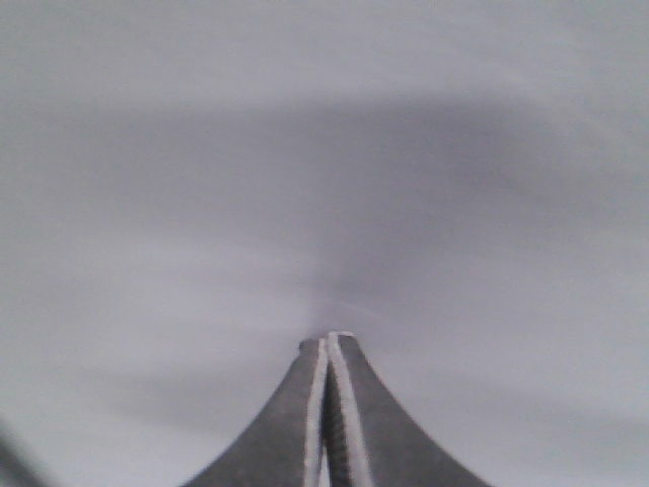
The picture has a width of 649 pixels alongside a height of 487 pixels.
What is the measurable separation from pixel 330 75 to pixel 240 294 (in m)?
0.072

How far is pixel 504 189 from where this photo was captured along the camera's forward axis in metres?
0.125

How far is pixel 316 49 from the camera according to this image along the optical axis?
0.117 metres

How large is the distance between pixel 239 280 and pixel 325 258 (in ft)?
0.096

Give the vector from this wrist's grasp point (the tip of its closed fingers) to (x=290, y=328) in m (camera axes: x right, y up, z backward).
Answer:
(-0.013, 0.002, -0.038)

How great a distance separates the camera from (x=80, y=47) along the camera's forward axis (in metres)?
0.128

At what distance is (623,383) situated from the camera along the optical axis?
14.6 cm

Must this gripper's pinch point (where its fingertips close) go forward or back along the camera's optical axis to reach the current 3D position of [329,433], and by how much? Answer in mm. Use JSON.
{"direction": "back", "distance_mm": 34}

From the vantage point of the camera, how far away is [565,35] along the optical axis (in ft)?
0.354

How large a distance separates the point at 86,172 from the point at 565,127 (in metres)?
0.129

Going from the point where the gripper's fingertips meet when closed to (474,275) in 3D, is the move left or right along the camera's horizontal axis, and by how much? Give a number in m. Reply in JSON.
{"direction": "right", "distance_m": 0.039}

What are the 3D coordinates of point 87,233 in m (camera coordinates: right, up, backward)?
(-0.075, 0.000, -0.155)

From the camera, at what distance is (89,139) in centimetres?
14.0

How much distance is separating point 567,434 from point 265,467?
129 millimetres

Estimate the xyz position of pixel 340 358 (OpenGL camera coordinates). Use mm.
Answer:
(2, -25, -100)

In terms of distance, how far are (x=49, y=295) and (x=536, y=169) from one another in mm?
154

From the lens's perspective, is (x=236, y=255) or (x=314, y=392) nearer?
(x=314, y=392)

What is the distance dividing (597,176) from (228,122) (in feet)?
0.302

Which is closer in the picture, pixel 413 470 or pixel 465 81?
pixel 413 470

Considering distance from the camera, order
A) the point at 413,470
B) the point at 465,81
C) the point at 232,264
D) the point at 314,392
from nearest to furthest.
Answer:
the point at 413,470 → the point at 314,392 → the point at 465,81 → the point at 232,264

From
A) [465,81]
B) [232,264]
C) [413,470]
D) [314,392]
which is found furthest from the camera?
[232,264]

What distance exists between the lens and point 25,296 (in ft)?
0.547

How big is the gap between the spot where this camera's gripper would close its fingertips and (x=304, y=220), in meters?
0.039

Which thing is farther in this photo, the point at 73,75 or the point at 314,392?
the point at 73,75

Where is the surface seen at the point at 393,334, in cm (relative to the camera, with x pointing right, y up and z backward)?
(2.0, -3.1, -15.0)

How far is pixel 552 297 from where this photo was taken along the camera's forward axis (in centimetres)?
13.8

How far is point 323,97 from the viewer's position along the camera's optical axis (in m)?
0.120
